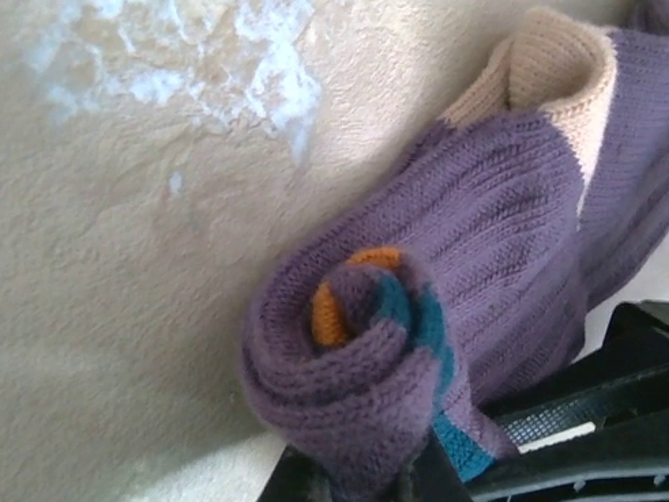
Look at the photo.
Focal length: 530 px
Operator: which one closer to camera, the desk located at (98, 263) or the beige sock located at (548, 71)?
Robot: desk
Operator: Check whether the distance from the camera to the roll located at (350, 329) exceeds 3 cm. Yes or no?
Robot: Yes.
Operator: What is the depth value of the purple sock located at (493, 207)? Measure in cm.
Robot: 10.0
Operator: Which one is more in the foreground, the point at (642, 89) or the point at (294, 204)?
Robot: point at (294, 204)
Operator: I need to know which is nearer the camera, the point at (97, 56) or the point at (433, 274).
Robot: point at (97, 56)
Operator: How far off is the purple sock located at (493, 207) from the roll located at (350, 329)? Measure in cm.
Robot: 4.0
